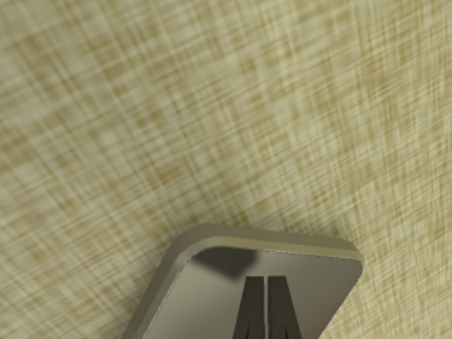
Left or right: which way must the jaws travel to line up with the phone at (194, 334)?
Left
